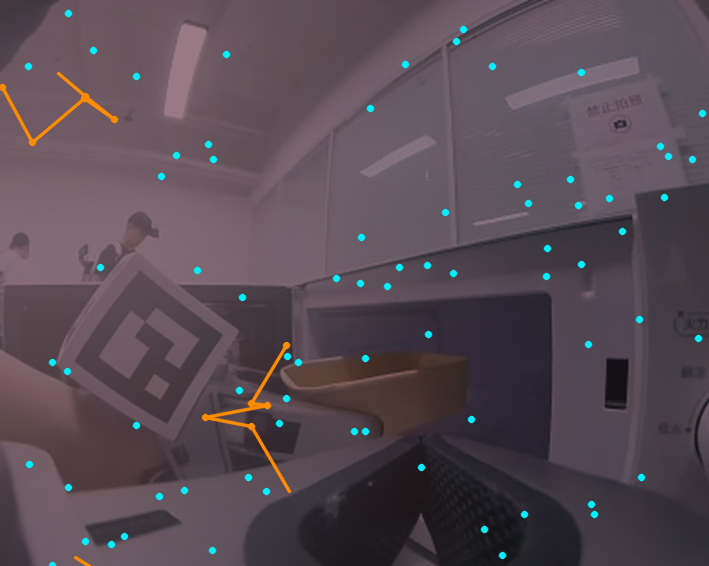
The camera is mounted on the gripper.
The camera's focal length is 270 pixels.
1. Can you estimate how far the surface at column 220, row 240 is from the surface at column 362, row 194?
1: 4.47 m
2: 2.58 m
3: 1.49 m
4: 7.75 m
2
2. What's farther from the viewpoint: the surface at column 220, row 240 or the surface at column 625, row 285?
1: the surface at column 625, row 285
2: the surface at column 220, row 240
2
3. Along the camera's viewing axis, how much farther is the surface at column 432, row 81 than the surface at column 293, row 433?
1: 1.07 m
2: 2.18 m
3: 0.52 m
1
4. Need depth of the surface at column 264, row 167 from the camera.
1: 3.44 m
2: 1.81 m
1
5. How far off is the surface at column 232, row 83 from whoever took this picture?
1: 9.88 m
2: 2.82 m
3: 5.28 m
2
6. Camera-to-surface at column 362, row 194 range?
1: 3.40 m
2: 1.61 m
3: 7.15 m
2
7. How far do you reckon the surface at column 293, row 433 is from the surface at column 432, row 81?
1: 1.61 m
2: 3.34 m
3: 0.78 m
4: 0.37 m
1
